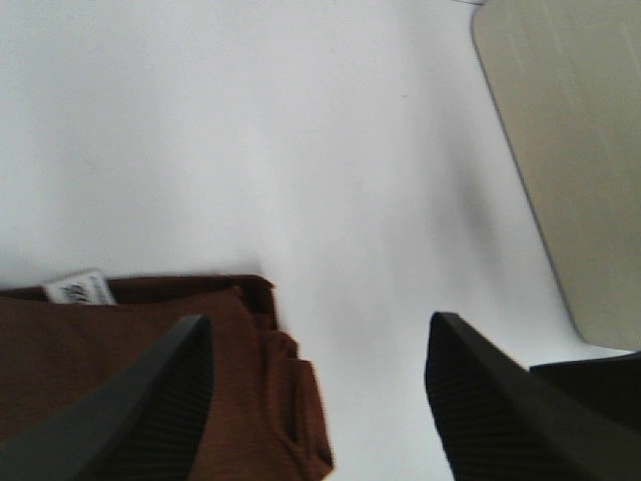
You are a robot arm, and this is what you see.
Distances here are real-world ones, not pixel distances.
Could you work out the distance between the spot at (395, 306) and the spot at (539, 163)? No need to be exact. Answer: 18 centimetres
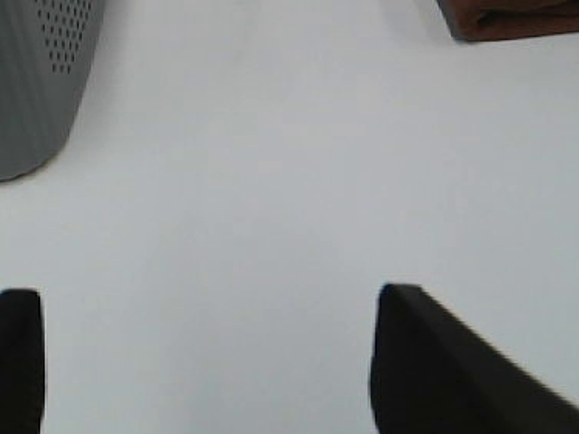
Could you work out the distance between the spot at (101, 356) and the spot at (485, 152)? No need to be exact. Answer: 26 centimetres
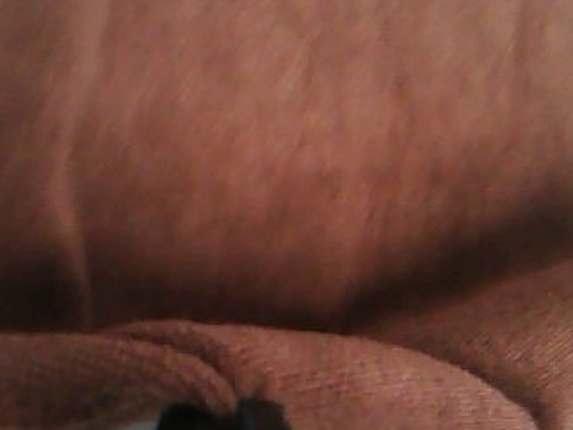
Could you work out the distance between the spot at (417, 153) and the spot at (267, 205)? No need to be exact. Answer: 6 centimetres
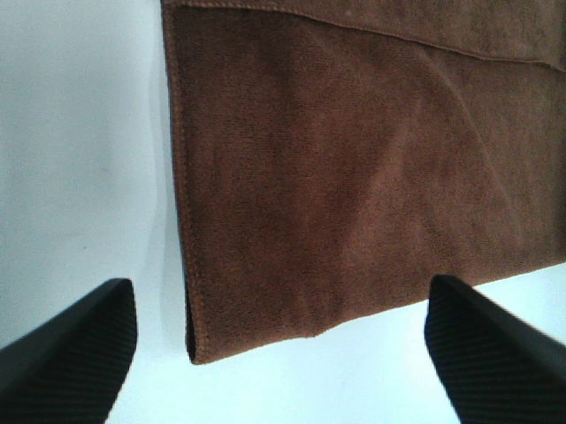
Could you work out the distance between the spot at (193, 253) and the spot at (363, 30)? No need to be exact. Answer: 15 centimetres
